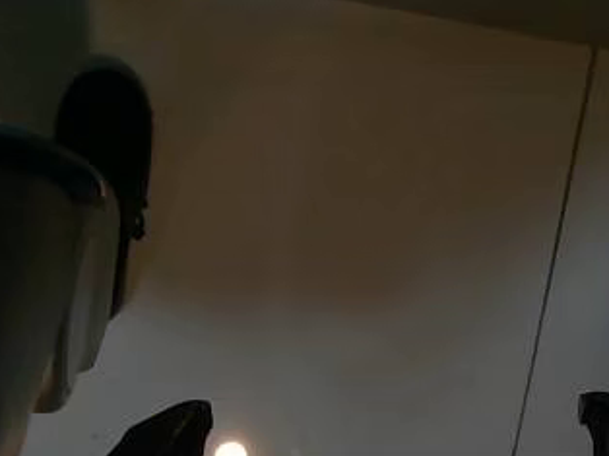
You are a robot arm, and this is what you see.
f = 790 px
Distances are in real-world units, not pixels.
Q: Based on this photo, what's the distance between the spot at pixel (208, 33) and the spot at pixel (185, 260)?
A: 16.4 cm
Q: Would you say the spot at pixel (185, 260) lies more than 150 cm from where the camera is? Write 1 for yes and 0 for no.
A: 0
Q: Which one is farther, camera-wise: the spot at pixel (216, 387) or the spot at pixel (103, 228)?
A: the spot at pixel (216, 387)
Q: How far does the spot at pixel (553, 356) lie from the point of view of this shot?
A: 68.1 cm
Q: Distance of the spot at pixel (161, 226) from the lens?
A: 58.6 cm
